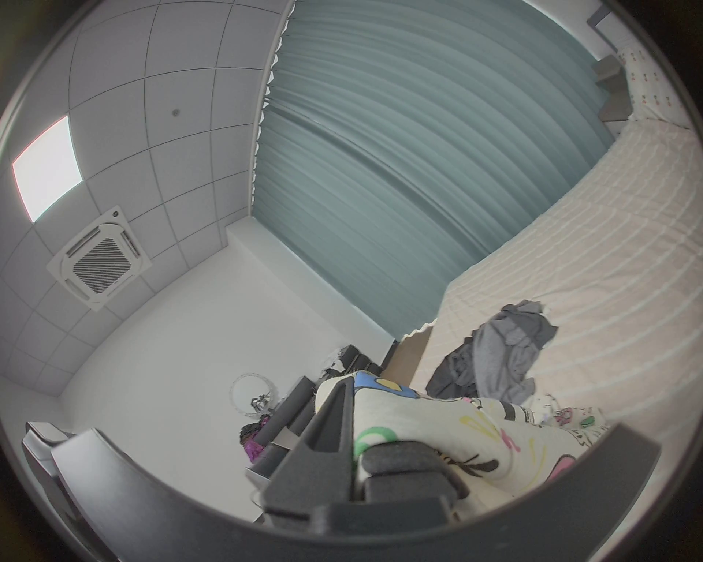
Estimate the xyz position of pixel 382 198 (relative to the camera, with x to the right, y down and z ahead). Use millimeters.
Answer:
(257, -679, 1487)

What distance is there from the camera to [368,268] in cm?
203.0

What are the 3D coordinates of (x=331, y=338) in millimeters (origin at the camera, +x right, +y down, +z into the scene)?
(-264, 770, 2450)

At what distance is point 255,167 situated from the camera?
6.733ft

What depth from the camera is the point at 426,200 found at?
1.299 metres

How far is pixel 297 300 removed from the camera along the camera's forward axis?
7.765 feet

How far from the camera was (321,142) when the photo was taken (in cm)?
143.5

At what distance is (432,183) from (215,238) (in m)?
2.817

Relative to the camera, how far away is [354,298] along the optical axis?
248.7cm

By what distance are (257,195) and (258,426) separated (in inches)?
112.16

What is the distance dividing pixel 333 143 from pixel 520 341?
177.6 cm

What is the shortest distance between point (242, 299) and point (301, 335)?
95.0cm

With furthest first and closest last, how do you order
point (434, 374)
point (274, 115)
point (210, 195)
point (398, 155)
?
1. point (210, 195)
2. point (274, 115)
3. point (398, 155)
4. point (434, 374)

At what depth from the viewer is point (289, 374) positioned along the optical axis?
212.0 centimetres

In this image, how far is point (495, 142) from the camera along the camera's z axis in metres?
0.822

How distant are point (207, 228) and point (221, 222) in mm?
228

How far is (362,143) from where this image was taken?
4.197 feet

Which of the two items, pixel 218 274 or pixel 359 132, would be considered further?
pixel 218 274

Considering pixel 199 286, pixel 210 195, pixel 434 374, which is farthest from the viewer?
pixel 199 286

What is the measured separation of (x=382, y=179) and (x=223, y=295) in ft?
7.860

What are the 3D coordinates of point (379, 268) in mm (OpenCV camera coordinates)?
(299, -126, 1953)

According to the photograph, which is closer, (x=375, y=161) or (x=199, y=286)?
(x=375, y=161)

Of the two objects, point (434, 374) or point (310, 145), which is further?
point (310, 145)
